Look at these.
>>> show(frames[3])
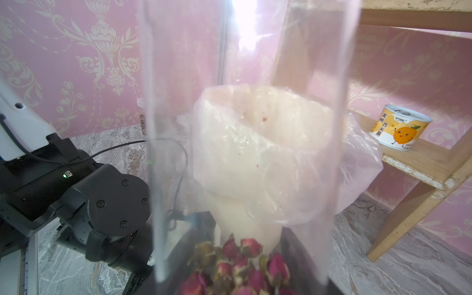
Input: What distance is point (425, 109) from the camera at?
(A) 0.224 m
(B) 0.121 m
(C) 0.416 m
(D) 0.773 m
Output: (C) 0.416 m
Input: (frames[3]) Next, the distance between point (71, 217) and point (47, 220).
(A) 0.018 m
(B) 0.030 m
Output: (B) 0.030 m
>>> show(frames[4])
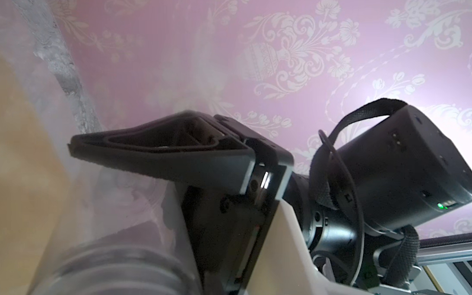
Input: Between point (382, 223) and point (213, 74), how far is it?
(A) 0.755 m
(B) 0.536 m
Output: (B) 0.536 m
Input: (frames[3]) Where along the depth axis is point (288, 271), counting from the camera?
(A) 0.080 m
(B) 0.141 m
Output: (A) 0.080 m
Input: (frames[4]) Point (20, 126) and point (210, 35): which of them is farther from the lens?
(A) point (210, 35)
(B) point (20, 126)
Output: (A) point (210, 35)
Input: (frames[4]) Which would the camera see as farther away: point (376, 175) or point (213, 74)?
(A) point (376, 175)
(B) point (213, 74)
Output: (B) point (213, 74)
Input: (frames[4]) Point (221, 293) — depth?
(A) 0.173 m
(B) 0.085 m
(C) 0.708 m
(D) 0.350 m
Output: (B) 0.085 m
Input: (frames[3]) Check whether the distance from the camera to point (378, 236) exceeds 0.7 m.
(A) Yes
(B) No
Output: (B) No
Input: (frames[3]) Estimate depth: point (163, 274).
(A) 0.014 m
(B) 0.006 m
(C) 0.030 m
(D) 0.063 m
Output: (D) 0.063 m
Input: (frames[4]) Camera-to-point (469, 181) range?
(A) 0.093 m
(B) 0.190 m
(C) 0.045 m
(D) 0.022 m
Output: (B) 0.190 m
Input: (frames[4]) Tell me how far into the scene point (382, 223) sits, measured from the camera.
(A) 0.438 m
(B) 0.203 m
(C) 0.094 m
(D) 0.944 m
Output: (B) 0.203 m
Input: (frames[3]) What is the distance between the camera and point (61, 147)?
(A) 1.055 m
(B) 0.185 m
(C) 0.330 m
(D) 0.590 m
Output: (B) 0.185 m
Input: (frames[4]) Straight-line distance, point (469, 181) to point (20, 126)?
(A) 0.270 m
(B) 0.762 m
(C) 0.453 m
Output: (A) 0.270 m
